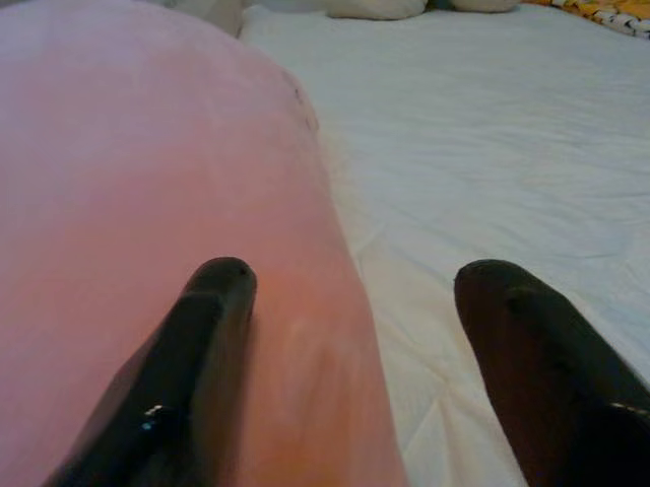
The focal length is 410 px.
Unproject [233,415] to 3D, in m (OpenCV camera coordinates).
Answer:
(-0.018, 0.034, 0.080)

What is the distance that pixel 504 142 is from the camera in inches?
17.44

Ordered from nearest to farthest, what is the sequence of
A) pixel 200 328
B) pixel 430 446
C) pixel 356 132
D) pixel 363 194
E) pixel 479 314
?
1. pixel 200 328
2. pixel 479 314
3. pixel 430 446
4. pixel 363 194
5. pixel 356 132

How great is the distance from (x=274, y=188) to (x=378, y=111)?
1.259 ft

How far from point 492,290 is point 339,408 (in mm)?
49

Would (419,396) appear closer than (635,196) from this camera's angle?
Yes

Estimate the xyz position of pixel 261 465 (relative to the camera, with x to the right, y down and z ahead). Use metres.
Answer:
(-0.013, 0.047, 0.086)

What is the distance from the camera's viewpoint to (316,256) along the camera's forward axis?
0.476ft

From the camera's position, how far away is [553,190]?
0.365 m

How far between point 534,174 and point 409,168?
118 mm

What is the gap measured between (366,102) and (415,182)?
0.679 ft

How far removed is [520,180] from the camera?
1.244ft

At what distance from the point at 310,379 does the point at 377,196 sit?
0.261 meters

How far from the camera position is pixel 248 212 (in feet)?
0.467

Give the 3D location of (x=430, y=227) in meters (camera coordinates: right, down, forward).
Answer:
(0.080, -0.009, 0.316)

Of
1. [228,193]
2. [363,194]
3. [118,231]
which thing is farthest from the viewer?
[363,194]

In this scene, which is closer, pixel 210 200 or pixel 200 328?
pixel 200 328

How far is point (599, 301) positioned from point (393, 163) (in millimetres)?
210

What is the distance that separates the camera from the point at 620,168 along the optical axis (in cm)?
39.6

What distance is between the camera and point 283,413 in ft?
0.313

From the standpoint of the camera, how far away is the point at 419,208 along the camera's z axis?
1.104 feet

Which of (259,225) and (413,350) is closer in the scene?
(259,225)

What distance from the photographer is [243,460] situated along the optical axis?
8.1 centimetres
